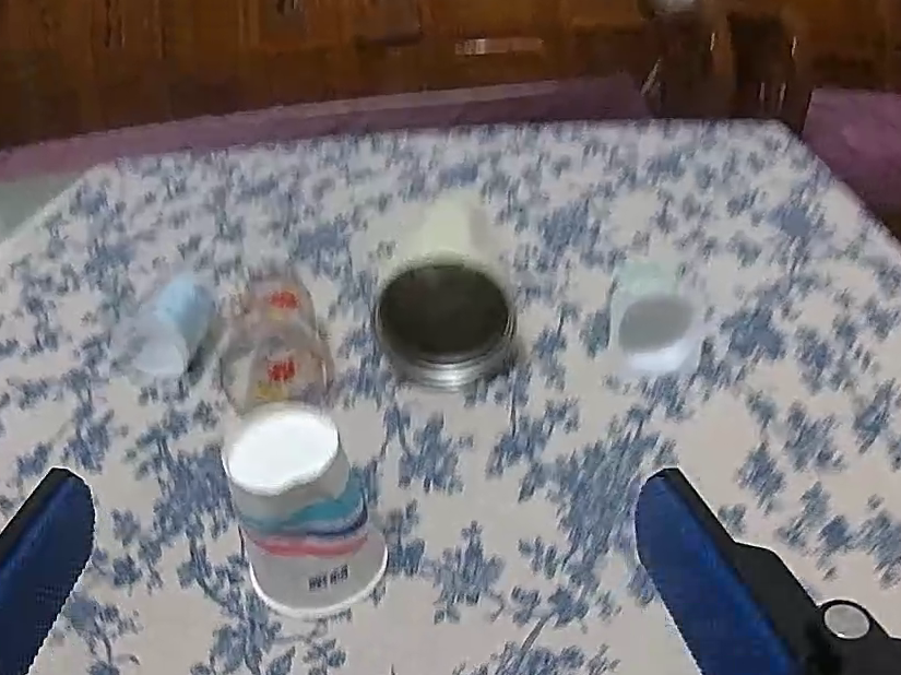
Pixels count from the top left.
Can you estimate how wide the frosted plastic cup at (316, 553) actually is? Around 5.6 centimetres, I'd say.
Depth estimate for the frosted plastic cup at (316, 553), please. 28.4 centimetres.
